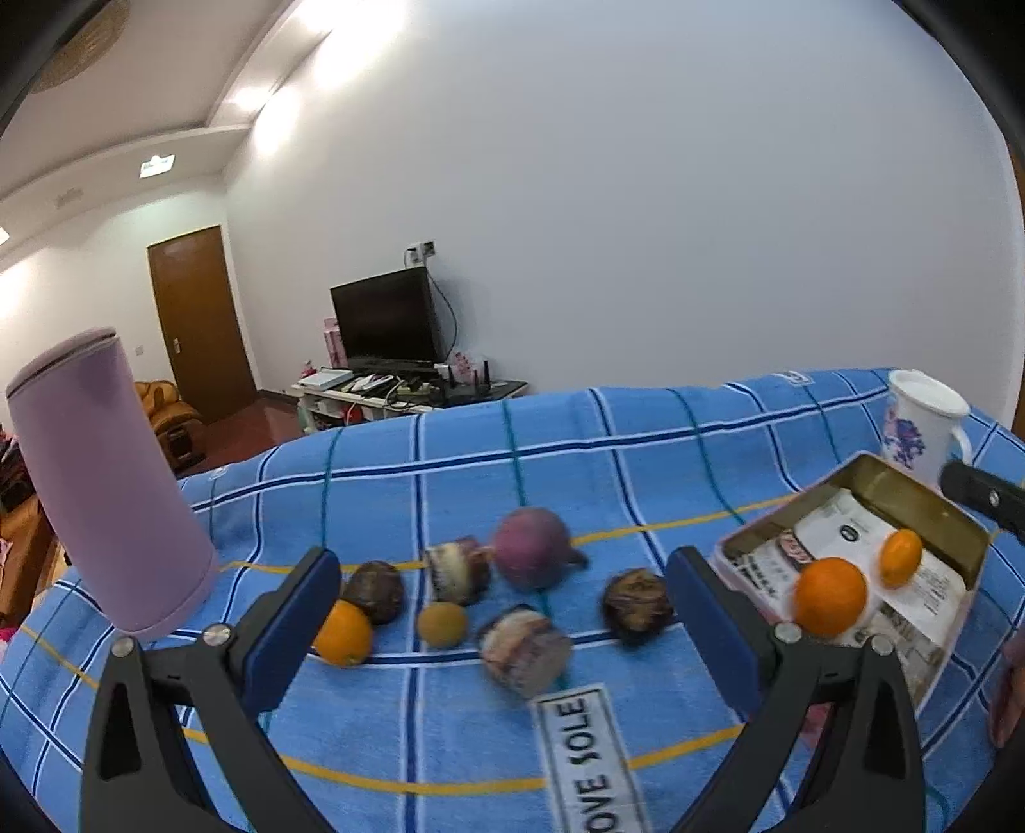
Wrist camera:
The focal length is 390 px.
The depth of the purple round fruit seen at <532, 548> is two hundred sixteen millimetres.
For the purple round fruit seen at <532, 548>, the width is forty-eight millimetres.
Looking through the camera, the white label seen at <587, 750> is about one hundred thirty-one millimetres away.
